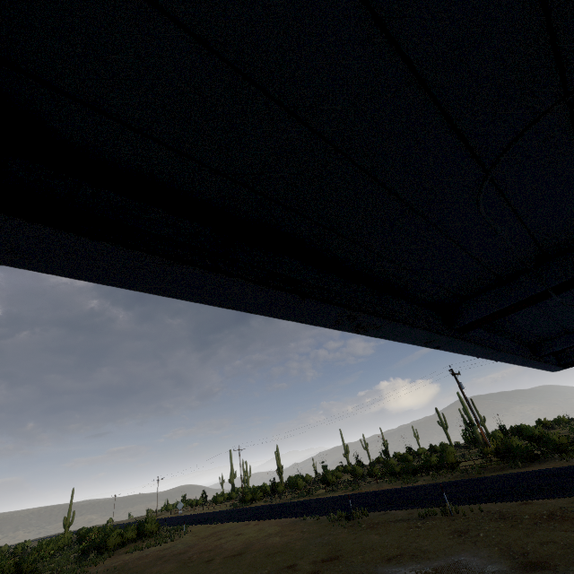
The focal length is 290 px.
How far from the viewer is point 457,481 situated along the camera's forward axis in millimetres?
20984

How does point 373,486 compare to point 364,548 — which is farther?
point 373,486

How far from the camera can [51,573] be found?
24.8 metres

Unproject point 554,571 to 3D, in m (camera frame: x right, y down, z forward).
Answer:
(6.45, 6.86, 6.91)

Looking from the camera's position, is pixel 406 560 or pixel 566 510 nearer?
pixel 406 560

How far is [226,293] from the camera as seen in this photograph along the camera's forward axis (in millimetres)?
1271

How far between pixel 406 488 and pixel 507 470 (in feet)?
24.2

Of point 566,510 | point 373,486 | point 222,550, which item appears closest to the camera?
point 566,510

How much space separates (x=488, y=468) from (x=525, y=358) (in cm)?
2575

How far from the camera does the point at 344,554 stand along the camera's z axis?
1158 centimetres

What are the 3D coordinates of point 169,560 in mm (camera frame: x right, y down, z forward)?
(-7596, 17647, 18484)

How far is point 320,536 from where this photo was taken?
1505 centimetres

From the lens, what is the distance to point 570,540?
811 cm

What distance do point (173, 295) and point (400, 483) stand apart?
33.3 m

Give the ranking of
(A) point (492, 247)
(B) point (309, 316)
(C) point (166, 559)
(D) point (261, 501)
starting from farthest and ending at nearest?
1. (D) point (261, 501)
2. (C) point (166, 559)
3. (A) point (492, 247)
4. (B) point (309, 316)

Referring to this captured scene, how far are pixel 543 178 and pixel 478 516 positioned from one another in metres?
16.0

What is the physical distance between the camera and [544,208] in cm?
168

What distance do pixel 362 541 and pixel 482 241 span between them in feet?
51.5

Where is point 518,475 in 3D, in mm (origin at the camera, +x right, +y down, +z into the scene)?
(14351, 11686, 17766)

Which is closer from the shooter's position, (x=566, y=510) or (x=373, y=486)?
(x=566, y=510)

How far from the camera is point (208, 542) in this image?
21.2 m

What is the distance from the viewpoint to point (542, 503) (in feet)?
37.8

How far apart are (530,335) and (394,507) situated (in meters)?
17.9
